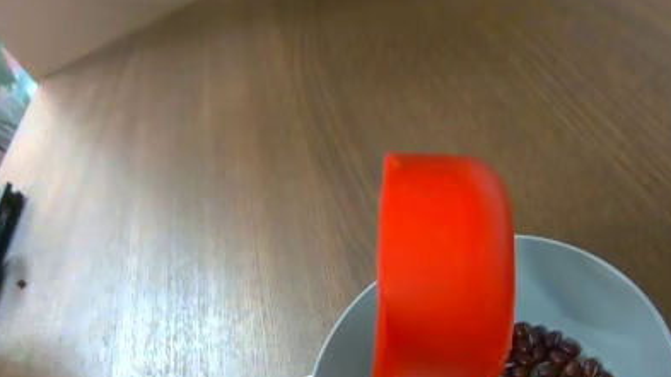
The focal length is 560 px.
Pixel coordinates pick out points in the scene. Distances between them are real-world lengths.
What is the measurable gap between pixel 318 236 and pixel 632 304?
239mm

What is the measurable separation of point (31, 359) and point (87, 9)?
24.50 inches

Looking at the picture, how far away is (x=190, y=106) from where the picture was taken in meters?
0.621

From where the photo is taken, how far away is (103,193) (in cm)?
55.5

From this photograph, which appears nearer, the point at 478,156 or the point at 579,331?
the point at 579,331

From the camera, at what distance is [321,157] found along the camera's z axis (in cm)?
45.2

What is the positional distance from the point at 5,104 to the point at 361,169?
2.616m

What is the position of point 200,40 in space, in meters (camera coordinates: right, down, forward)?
(-0.174, -0.193, 0.761)

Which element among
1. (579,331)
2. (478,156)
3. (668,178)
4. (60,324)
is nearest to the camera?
(579,331)

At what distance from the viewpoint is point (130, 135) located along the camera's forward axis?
62.9 cm

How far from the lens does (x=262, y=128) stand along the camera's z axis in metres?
0.525

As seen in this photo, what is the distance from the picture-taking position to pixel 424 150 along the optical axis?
1.335 ft

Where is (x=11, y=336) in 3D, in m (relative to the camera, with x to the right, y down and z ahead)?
(-0.252, 0.117, 0.446)

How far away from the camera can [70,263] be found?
0.488 m

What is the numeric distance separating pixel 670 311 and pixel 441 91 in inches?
10.24

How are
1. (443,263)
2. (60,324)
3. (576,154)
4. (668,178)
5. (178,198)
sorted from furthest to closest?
(178,198) > (60,324) > (576,154) > (668,178) > (443,263)

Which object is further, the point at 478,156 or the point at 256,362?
the point at 478,156

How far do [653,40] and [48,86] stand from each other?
809mm

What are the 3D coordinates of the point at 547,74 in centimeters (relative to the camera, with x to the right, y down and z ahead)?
(16.1, -8.7, 41.6)

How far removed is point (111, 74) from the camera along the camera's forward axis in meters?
0.798

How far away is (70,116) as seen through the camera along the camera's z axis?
74.5cm

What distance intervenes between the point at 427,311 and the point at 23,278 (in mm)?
502

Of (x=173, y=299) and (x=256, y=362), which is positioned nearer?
(x=256, y=362)
